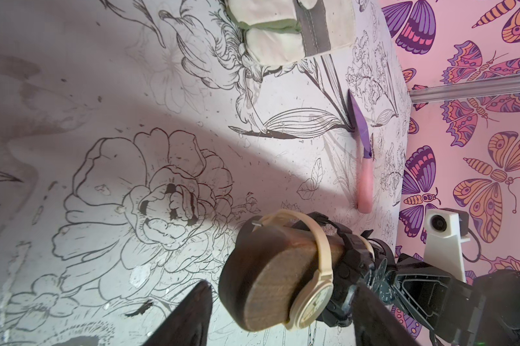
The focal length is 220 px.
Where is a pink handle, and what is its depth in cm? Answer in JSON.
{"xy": [366, 179], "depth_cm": 39.4}
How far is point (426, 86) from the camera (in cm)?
75.6
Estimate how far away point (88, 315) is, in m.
0.120
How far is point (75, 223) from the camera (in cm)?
11.4
